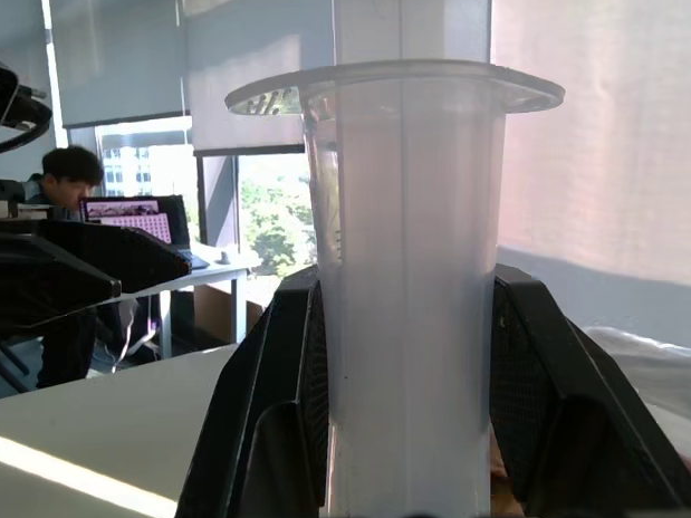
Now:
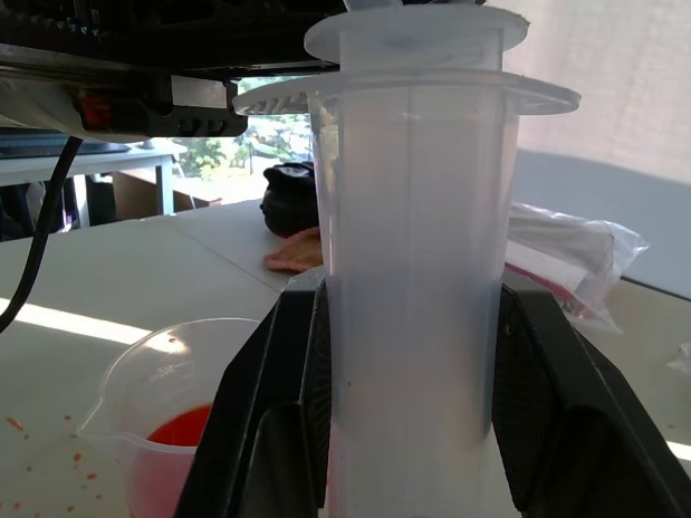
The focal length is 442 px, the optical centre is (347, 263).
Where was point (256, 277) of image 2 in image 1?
hidden
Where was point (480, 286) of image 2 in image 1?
moved
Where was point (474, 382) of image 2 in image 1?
moved
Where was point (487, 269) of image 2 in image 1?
moved
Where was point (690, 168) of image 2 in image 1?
out of view
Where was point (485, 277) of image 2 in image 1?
moved
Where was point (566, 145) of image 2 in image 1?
out of view
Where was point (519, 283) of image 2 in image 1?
on the gripper
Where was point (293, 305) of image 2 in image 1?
on the gripper
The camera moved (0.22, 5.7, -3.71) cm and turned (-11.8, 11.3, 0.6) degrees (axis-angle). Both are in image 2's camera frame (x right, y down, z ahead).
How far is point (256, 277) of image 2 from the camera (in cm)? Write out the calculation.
In image 1: hidden, so can't triangulate
Depth by eye ~ 53.6 cm
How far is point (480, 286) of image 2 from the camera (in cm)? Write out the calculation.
In image 1: it moved, so can't triangulate
Depth by eye ~ 7.8 cm
